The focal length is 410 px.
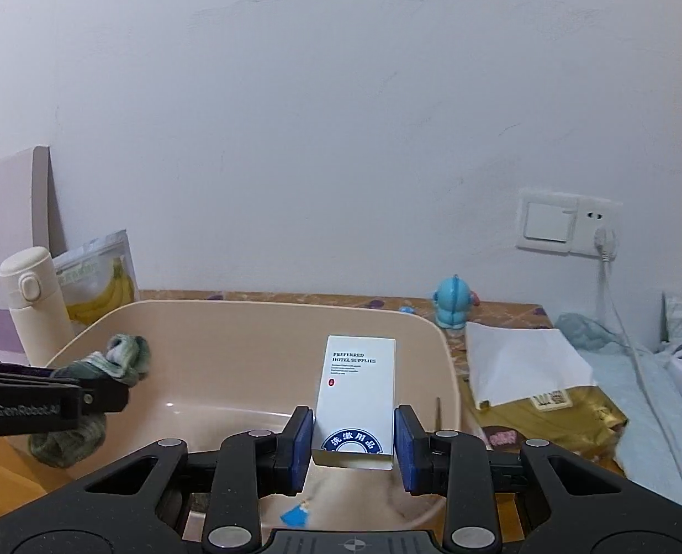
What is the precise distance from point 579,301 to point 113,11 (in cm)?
88.5

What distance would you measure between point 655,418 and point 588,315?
0.290 m

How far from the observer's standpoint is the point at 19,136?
0.585 metres

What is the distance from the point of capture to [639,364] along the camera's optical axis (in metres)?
0.383

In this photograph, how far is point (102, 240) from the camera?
45.2 cm

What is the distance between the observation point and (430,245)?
584 mm

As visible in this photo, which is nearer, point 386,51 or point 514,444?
point 514,444

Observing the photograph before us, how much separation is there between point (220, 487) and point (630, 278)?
0.691 meters

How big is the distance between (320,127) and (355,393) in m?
0.472

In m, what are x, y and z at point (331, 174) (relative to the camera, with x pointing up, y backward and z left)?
(0.142, -0.564, 0.013)

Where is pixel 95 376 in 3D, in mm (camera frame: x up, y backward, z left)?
(-51, -192, 135)

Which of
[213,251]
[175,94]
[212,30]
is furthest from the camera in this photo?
[213,251]

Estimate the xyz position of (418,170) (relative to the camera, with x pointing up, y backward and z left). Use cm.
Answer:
(14.6, -54.7, -10.4)

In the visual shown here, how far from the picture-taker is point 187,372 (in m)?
0.378

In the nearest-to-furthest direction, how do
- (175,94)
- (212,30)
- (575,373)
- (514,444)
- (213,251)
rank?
(514,444) → (575,373) → (212,30) → (175,94) → (213,251)

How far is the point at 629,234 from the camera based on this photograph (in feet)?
1.729

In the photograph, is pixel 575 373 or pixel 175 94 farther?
pixel 175 94

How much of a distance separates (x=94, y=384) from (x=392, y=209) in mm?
460

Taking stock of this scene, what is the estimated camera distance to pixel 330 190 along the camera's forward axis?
573mm

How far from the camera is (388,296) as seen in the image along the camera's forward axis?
2.040 ft

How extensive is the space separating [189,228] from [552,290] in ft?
1.885

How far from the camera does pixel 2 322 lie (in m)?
0.625

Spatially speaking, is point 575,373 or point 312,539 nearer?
point 312,539
